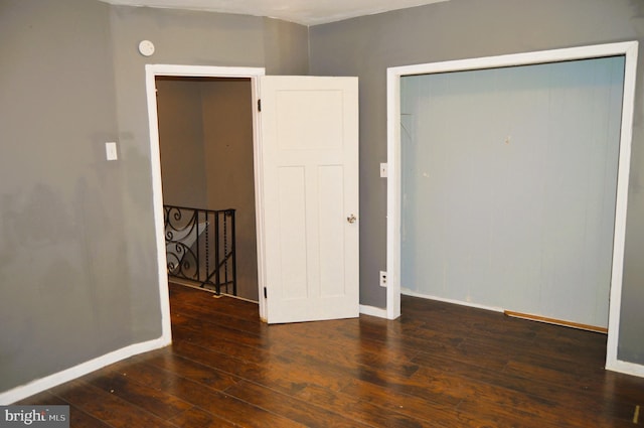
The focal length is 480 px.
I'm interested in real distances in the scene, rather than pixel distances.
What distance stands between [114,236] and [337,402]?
74.1 inches

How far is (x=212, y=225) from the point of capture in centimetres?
684

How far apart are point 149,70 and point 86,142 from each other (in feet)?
2.22

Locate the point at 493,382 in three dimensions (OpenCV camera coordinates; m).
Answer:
(1.07, 1.05, 2.99)

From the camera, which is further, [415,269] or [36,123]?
[415,269]

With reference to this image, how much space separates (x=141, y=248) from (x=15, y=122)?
3.76ft

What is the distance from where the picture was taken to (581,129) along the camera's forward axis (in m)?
3.64

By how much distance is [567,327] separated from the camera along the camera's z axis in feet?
12.5

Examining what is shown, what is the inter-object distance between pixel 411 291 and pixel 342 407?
213 cm

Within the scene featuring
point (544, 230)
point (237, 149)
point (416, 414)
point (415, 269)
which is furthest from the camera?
point (237, 149)

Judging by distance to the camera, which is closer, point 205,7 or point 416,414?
point 416,414

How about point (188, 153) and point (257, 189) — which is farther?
point (188, 153)

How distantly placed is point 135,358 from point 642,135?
11.9ft

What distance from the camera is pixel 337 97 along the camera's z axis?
381cm

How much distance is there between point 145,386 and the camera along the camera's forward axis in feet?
9.96

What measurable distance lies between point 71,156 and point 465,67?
2.75m

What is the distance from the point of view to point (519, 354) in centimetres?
336

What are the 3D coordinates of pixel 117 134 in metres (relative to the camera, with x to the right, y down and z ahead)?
(-1.41, -0.55, 3.30)

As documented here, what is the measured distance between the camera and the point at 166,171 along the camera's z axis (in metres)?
6.50

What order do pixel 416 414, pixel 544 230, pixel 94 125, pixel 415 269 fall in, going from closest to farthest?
pixel 416 414, pixel 94 125, pixel 544 230, pixel 415 269

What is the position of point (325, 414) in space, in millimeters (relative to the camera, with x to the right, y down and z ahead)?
(20, 1115, 2670)

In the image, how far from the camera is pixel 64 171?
3027 millimetres

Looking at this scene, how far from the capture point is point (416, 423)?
8.42ft
